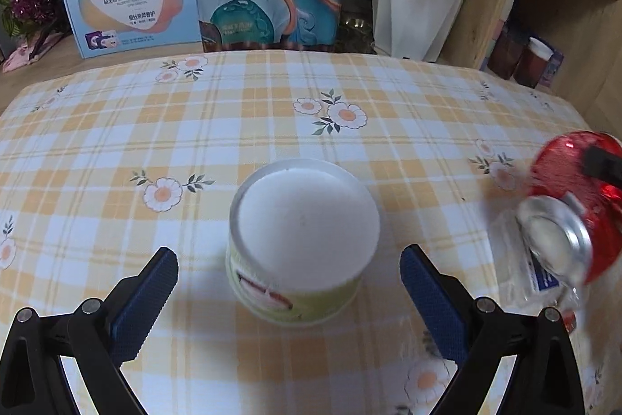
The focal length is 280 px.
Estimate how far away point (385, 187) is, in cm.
20.3
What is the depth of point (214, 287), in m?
0.149
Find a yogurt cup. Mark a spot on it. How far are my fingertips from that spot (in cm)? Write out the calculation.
Where the fingertips would meet: at (286, 240), depth: about 13.1 cm
Yogurt cup: at (302, 219), depth: about 12.8 cm
Ahead = object depth - fingertip depth = 12.8 - 13.1 = -0.3 cm
Right of the fingertips: about 0.8 cm
Down from the fingertips: about -1.1 cm
Total distance = sqrt(ahead^2 + right^2 + down^2) = sqrt((-0.3)^2 + 0.8^2 + (-1.1)^2) = 1.4 cm
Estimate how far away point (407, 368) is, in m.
0.118
